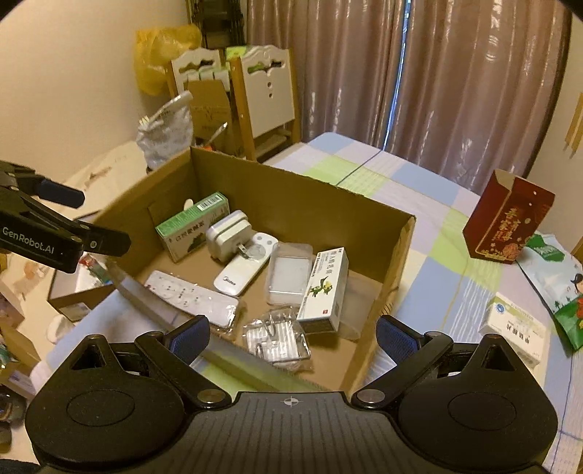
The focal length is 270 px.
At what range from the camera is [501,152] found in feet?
3.257

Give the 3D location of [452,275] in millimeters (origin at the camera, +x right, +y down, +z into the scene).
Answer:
(252, 36, 373)

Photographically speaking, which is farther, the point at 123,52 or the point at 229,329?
the point at 123,52

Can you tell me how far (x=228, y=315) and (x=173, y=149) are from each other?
3.072 feet

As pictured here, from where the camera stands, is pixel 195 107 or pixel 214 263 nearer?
pixel 214 263

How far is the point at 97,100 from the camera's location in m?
0.987

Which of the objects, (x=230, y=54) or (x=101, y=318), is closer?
(x=101, y=318)

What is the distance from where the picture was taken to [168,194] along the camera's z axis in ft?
1.196

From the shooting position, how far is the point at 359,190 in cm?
50.5

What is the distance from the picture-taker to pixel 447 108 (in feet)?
3.498

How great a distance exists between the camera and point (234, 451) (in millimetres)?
39

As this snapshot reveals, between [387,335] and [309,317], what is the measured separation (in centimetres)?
16.0

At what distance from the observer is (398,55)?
101.6 centimetres

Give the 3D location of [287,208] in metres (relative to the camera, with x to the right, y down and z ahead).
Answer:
(-0.004, -0.058, 0.357)

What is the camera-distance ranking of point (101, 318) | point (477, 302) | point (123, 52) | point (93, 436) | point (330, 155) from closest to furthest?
point (93, 436), point (101, 318), point (477, 302), point (330, 155), point (123, 52)

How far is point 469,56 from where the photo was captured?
0.816 m

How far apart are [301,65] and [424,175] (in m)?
1.246

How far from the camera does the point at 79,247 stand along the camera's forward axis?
0.379 feet

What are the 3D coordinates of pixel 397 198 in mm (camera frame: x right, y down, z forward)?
(206, -106, 495)

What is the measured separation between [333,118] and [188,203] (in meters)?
1.356

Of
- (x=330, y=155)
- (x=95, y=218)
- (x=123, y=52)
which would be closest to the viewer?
(x=95, y=218)

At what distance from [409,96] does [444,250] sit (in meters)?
1.145

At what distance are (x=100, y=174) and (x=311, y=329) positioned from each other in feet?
4.409
